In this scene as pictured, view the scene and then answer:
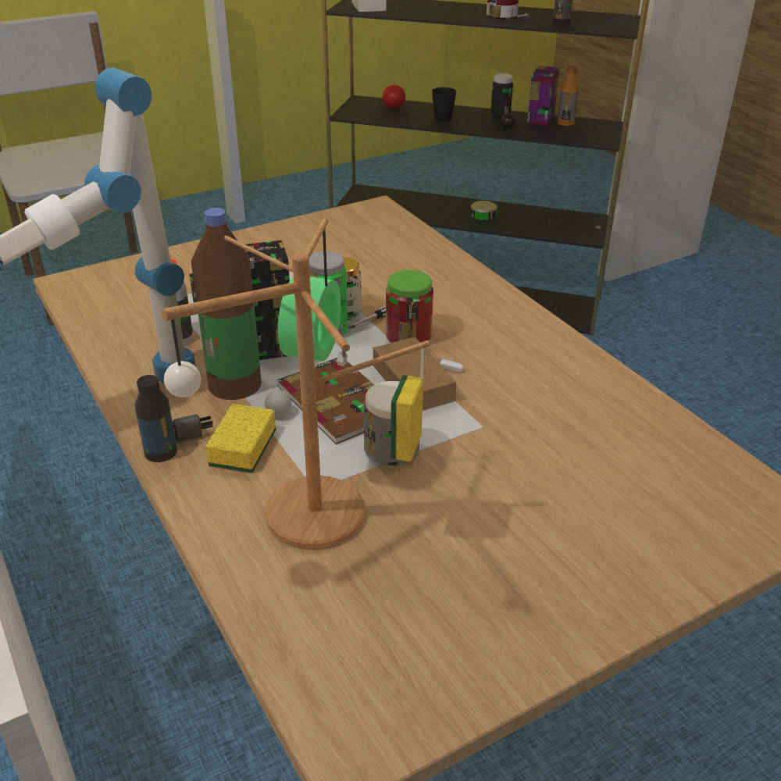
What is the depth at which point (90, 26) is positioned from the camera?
2909mm

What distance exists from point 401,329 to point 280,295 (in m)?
0.569

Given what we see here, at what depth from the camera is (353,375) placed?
1.510 meters

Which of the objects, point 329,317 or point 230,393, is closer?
point 329,317

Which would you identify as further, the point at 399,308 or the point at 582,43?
the point at 582,43

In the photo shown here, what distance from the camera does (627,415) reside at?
144.7 cm

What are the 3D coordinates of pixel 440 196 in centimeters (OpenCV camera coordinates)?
(17.0, -65.6, 305.0)

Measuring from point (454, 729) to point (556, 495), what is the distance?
0.412m

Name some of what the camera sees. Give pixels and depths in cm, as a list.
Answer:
- plug [451,365]: 153.7 cm

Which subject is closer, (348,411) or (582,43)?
(348,411)

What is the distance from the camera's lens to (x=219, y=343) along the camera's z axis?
1409 mm

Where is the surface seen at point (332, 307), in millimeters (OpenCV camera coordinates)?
(-77, -111, 1201)

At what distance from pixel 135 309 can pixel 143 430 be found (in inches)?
18.04

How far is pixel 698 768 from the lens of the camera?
1.701m

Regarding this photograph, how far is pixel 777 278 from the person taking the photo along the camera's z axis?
3.251 meters

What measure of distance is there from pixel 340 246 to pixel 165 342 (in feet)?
1.855

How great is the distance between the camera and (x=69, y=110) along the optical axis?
340.3 centimetres

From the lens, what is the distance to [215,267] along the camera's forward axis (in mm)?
1335
